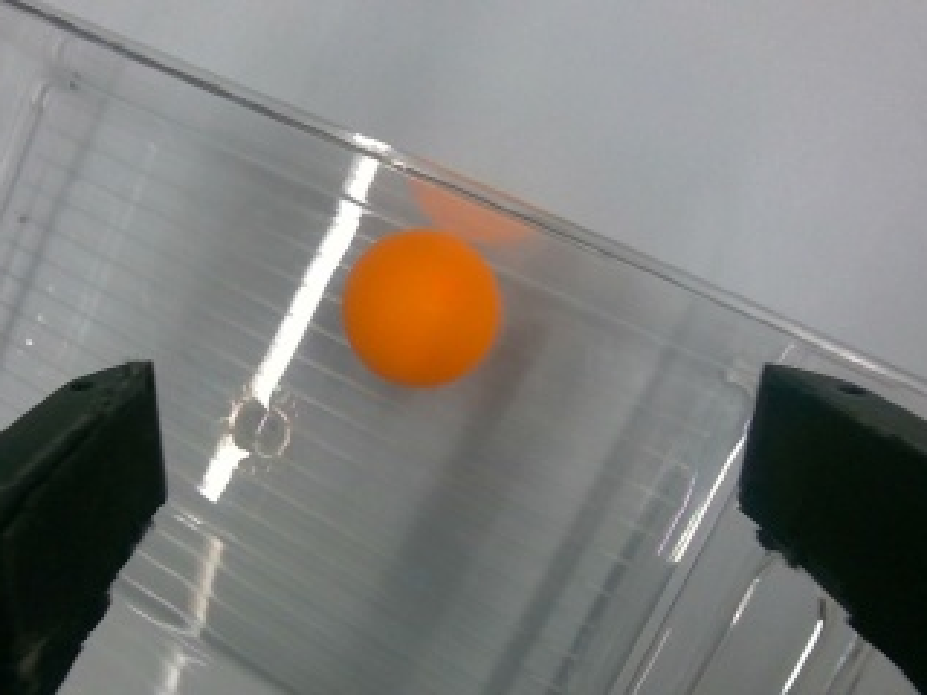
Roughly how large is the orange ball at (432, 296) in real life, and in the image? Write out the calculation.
Actual size ≈ 3.9 cm
Opposite edges: (366, 363), (477, 252)
Size in the image = sqrt((477 - 366)^2 + (363 - 252)^2) = 157 px
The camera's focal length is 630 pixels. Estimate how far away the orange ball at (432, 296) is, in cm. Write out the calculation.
Depth = focal length * actual size / size in the image = 630 * 3.9 / 157 = 15.6 cm
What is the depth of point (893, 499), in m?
0.07
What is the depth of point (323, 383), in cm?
19.9
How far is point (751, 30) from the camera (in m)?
0.17
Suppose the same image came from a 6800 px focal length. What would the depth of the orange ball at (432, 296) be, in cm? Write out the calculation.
Depth = focal length * actual size / size in the image = 6800 * 3.9 / 157 = 168.9 cm
